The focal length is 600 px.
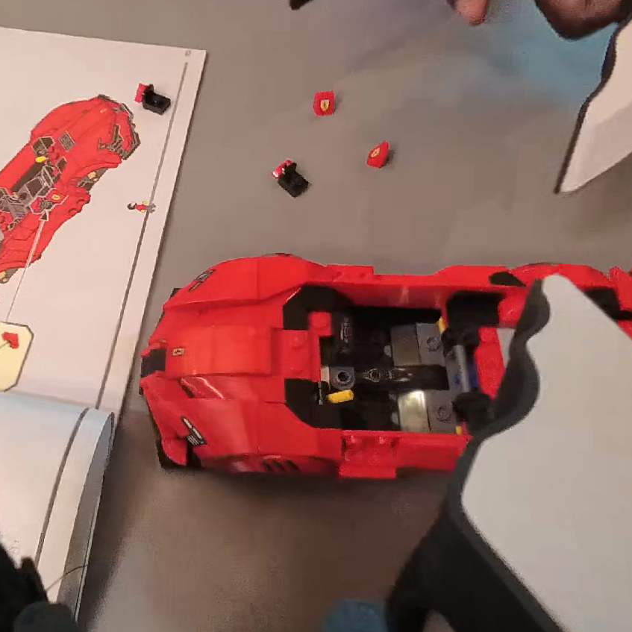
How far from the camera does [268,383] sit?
180 mm

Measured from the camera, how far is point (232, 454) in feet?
0.550

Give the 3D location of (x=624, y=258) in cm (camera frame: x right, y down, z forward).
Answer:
(11.2, -2.2, 25.3)

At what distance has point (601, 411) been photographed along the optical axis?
3.65 inches

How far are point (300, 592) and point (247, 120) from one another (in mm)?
183

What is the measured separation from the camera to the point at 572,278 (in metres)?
0.206

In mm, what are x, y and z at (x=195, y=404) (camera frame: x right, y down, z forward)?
(-36, 26, 173)

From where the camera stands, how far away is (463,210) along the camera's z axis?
0.252m

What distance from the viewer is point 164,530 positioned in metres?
0.178

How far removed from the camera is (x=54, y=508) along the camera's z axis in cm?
15.6

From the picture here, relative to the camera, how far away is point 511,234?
0.250 meters

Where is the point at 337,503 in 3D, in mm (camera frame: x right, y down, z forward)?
(4, 58, 192)

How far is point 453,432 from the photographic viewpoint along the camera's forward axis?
19.9 cm
